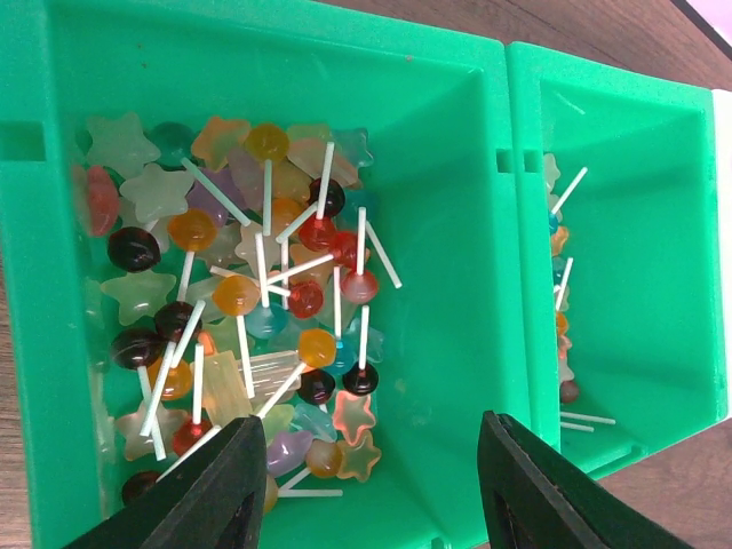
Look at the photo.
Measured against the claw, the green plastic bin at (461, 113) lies right.
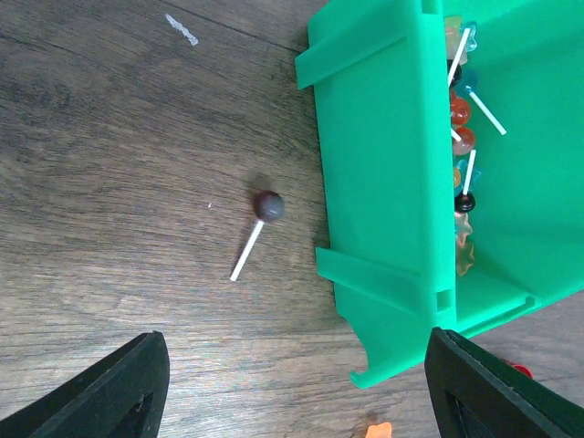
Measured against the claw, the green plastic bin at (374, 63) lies right.
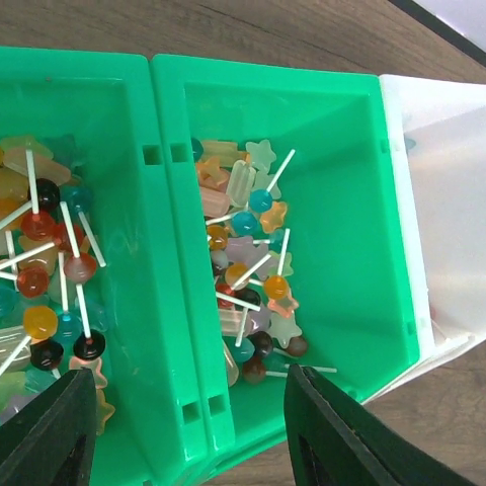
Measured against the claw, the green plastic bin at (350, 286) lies right.
